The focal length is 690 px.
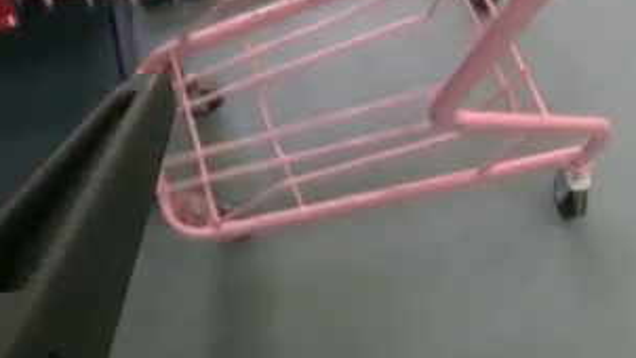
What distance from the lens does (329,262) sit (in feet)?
3.271

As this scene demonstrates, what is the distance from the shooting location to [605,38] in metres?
1.112

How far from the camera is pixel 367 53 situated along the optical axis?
1056 mm

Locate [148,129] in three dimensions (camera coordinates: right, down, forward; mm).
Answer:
(-24, -7, 103)

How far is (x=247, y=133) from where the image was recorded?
1.030m

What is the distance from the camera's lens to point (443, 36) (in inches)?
41.67

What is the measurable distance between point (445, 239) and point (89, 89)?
0.535 metres

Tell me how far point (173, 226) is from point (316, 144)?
236 mm

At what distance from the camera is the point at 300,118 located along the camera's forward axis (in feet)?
3.400

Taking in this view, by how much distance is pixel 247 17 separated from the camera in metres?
1.007

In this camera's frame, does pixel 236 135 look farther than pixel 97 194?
Yes

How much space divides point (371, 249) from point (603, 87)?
1.528 ft

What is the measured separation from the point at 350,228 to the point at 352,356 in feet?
0.576

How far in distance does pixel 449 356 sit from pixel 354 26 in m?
0.510

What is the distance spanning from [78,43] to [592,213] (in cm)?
77.8

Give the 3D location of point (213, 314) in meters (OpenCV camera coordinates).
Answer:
(-0.138, 0.183, 0.979)

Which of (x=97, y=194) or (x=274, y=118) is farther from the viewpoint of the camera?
(x=274, y=118)

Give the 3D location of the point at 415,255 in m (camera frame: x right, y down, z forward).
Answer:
(0.141, 0.110, 0.999)

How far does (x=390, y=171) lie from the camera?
3.285 ft

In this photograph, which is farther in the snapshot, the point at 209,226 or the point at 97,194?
the point at 209,226

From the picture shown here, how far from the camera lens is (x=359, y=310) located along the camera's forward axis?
0.977m
